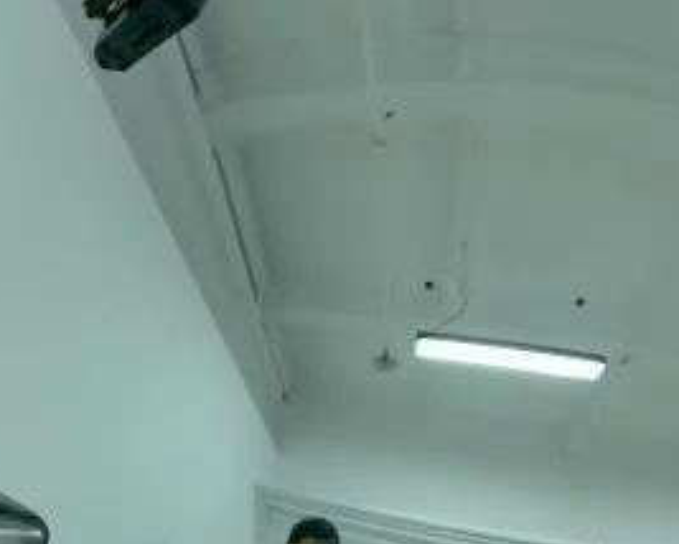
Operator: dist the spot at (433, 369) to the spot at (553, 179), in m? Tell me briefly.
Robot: Looks like 1.80 m.
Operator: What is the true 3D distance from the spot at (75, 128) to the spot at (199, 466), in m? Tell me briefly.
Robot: 1.81 m or so.
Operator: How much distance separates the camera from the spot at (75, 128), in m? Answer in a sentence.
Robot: Its depth is about 1.24 m.
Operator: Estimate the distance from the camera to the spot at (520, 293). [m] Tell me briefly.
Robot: About 2.85 m from the camera.
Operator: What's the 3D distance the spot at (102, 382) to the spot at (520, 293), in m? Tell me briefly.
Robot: ~2.75 m
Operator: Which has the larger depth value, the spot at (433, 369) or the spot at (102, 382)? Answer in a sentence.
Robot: The spot at (433, 369), it's more distant.
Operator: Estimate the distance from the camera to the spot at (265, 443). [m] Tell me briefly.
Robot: Roughly 3.05 m.
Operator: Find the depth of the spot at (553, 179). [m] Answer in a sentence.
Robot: Its depth is about 2.35 m.
